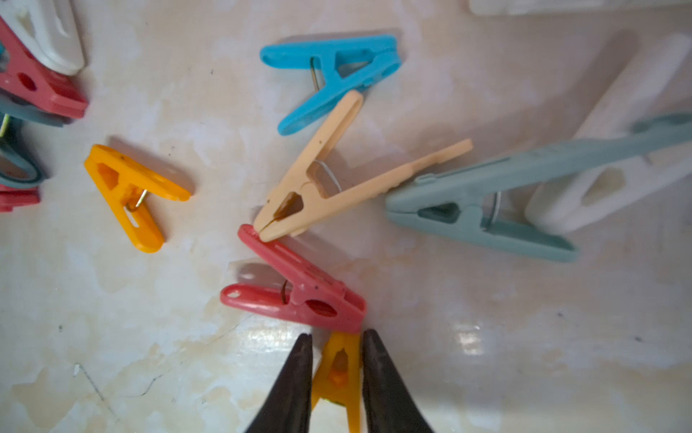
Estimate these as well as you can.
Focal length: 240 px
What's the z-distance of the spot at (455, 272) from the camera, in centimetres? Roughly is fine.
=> 9cm
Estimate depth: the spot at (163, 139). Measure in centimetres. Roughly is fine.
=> 11cm
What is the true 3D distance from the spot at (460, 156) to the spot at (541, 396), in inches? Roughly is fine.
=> 4in
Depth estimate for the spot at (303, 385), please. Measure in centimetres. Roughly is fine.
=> 7cm
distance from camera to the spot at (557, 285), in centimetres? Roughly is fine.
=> 9cm
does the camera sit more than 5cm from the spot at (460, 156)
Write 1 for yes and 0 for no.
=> 1
